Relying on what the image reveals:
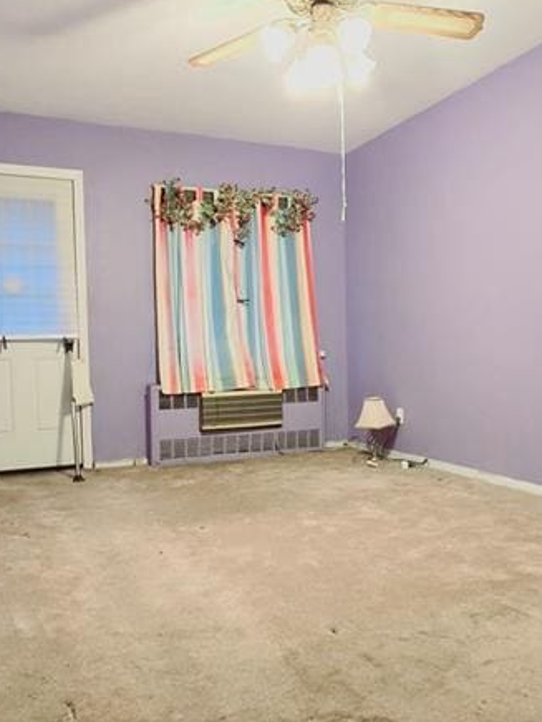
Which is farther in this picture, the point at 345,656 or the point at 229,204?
the point at 229,204

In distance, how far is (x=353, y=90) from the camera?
433cm

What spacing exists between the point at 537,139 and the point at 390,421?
87.2 inches

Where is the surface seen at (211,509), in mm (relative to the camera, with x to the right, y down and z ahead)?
(-342, 853, 3454)

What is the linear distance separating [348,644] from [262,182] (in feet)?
14.2

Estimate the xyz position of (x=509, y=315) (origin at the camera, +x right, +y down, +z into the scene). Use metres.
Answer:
(1.54, -0.29, 3.95)

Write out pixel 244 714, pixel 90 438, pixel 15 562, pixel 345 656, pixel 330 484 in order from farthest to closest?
pixel 90 438 > pixel 330 484 > pixel 15 562 > pixel 345 656 > pixel 244 714

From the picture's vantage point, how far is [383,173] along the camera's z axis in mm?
5201

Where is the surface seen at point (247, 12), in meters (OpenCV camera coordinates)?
(-0.12, -1.79, 3.19)

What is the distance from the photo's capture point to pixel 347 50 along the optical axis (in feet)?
8.87

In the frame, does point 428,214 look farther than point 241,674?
Yes

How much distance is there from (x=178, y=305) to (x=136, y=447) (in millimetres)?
1210

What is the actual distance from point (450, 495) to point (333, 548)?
126 centimetres

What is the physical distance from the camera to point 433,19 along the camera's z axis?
259 cm

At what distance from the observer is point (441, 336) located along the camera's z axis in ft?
14.9

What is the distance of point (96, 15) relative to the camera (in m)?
3.26

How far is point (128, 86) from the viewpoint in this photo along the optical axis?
13.7 ft

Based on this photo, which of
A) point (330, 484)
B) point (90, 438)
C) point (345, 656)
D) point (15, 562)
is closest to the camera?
point (345, 656)

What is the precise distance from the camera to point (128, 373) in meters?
4.94

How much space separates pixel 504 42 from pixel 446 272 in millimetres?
1493

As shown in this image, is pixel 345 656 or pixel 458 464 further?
pixel 458 464

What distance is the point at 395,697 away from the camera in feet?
4.91

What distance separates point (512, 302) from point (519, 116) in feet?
3.78
